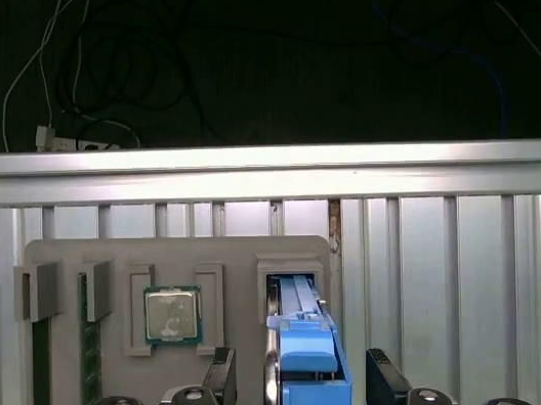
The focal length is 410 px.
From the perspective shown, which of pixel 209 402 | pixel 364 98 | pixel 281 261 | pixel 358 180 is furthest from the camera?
pixel 364 98

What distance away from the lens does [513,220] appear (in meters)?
0.28

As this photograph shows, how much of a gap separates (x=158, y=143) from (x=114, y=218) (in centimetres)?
88.1

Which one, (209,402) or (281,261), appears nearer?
(209,402)

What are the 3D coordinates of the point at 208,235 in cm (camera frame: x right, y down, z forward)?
(-4.2, 2.3, 27.8)

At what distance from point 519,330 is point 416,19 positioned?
105.1cm

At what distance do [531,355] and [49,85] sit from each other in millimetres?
1258

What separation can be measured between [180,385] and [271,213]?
5.16 inches

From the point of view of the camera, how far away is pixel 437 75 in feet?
3.65

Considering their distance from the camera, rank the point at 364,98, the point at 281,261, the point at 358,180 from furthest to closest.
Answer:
the point at 364,98 > the point at 358,180 > the point at 281,261

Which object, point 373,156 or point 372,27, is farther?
point 372,27

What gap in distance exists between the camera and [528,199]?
0.910ft

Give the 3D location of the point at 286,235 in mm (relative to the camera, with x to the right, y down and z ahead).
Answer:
(11, 23, 274)

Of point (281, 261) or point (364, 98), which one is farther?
point (364, 98)

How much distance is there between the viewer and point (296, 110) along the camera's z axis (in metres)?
1.11

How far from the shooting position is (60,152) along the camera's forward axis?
0.926ft

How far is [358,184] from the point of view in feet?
0.92

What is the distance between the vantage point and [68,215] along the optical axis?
28.1 cm

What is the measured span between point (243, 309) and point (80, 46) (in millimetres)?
1134

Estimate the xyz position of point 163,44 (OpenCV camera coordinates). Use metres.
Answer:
(-0.298, -0.440, 1.128)

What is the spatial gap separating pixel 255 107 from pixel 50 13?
2.116 feet

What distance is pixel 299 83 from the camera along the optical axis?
1116 millimetres

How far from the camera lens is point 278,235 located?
0.900ft
